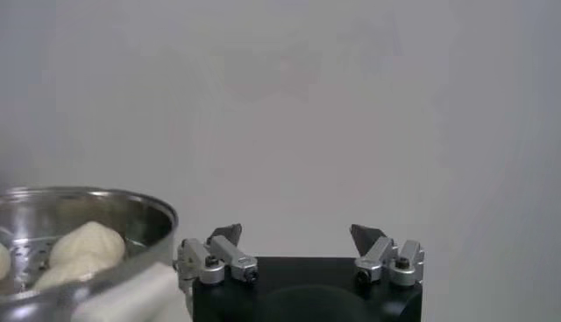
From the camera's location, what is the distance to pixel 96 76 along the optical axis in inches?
25.56

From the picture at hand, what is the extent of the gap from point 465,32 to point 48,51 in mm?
879

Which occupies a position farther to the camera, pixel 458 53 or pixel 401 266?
pixel 458 53

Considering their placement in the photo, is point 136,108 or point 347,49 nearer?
point 347,49

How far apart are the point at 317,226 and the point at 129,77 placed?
509mm

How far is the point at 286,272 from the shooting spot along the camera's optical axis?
152 millimetres

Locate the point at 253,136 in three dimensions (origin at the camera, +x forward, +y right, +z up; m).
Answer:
(0.540, -0.056, 0.049)

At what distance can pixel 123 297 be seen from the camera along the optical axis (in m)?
0.221

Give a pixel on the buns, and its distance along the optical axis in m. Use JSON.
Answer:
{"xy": [87, 245], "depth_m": 0.338}

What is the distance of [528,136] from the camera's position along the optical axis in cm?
39.4

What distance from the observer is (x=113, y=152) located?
25.77 inches

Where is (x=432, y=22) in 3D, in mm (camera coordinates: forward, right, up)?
(431, 226, 212)

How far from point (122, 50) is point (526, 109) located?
2.441ft

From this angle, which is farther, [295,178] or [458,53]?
[295,178]

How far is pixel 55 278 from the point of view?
0.264 meters

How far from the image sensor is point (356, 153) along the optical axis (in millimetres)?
476

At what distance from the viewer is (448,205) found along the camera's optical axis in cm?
43.5

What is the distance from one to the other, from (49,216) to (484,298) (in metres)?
0.653
